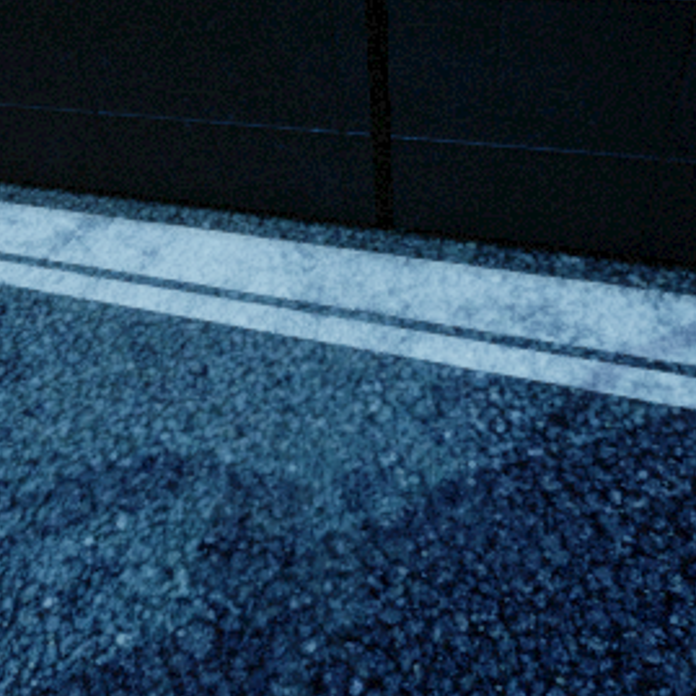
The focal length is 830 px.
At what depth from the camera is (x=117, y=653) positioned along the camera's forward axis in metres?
3.16

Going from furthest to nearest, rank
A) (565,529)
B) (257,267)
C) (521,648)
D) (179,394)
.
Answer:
(257,267) → (179,394) → (565,529) → (521,648)

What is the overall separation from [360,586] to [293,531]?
1.18ft

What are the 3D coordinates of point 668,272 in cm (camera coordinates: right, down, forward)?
(155, -39, 439)

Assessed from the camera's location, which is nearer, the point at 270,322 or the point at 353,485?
the point at 353,485

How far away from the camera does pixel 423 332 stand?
4.21 metres

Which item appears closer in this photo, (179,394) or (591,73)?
(591,73)

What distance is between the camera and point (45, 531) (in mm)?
3524

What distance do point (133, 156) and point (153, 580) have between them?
8.54 ft

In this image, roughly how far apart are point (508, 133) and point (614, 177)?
0.53 meters

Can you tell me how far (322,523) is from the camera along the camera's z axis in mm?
3508

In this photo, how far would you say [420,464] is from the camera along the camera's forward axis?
3688mm

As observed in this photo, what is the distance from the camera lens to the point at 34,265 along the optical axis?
15.6ft

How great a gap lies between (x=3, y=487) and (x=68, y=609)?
0.74m

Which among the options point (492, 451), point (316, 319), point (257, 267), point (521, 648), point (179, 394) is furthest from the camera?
point (257, 267)

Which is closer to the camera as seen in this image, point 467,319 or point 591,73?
point 591,73

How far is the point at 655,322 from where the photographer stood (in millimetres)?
4174

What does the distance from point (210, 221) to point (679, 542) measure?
2969mm

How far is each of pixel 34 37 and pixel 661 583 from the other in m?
4.01

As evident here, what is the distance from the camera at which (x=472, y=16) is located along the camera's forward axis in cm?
366

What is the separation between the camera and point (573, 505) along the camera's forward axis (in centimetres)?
353

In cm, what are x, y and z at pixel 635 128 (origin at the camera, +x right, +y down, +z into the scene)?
(124, -99, 387)

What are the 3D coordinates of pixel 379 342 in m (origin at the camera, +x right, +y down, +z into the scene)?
(0.13, -0.03, 4.18)
